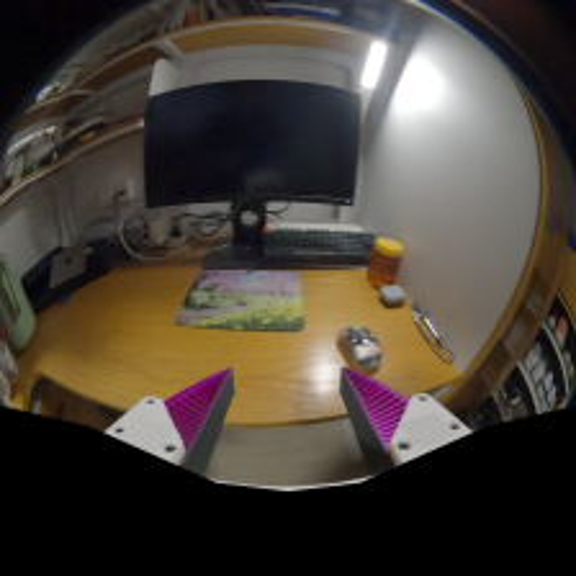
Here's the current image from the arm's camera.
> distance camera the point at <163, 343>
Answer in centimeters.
Its depth is about 36.7 centimeters.
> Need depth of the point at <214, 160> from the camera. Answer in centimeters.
That's 45.4 centimeters.
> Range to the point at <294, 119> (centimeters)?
Depth: 41.8 centimeters.
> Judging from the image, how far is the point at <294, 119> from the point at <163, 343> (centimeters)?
It comes to 55.9 centimeters.
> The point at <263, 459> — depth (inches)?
About 31.3 inches.
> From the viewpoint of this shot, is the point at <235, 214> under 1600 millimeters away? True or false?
true
